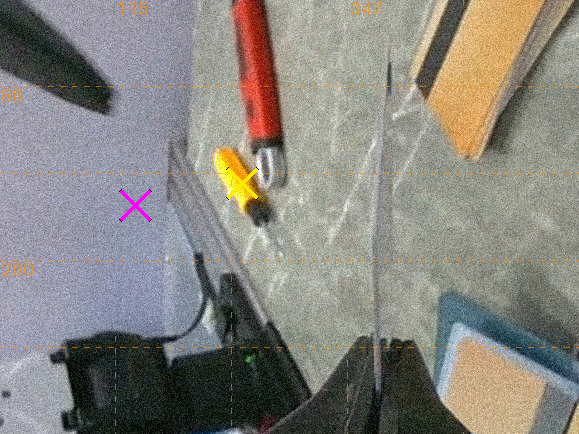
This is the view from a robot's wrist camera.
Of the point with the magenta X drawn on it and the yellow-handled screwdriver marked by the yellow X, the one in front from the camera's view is the yellow-handled screwdriver marked by the yellow X.
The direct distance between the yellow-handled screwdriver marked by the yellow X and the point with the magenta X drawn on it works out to 0.28 meters.
